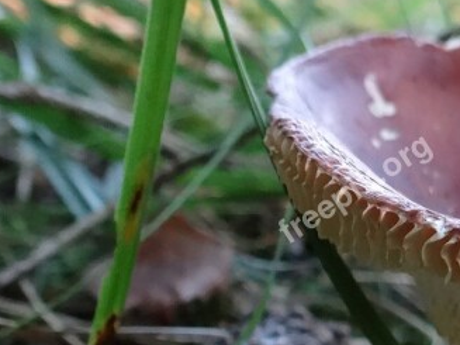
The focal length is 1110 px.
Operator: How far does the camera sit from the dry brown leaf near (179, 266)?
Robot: about 0.191 m
